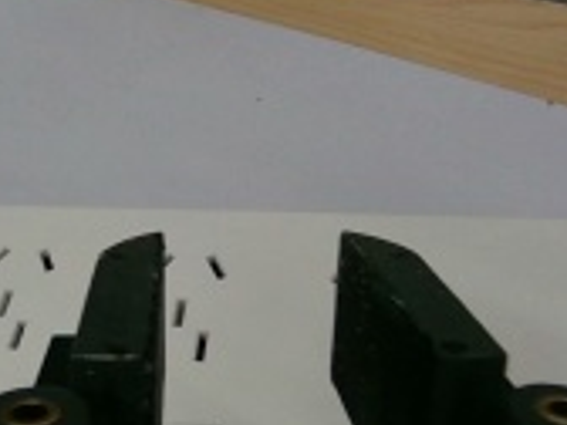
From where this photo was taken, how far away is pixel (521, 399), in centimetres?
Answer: approx. 7.5 cm
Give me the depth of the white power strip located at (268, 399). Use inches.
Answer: approx. 6.0 in
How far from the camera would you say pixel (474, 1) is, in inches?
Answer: approx. 13.5 in
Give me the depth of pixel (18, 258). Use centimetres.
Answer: approx. 18.2 cm
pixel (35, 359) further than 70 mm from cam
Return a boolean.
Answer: true
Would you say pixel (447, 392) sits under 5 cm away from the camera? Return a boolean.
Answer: false
